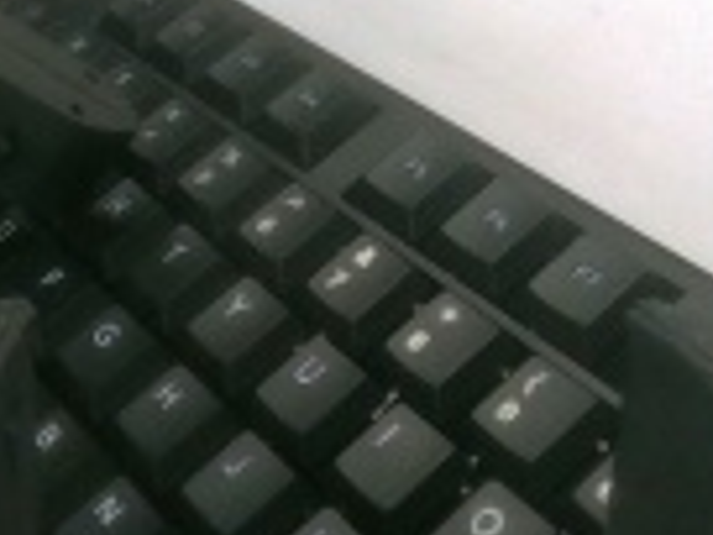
Let me know whether the spot at pixel [264, 102] is farther from the camera than 10 cm.
Yes.
Let me know whether the spot at pixel [416, 527] is farther from the camera than 9 cm.
Yes.
Let me know whether the spot at pixel [228, 516] is farther from the camera than 7 cm.
Yes.
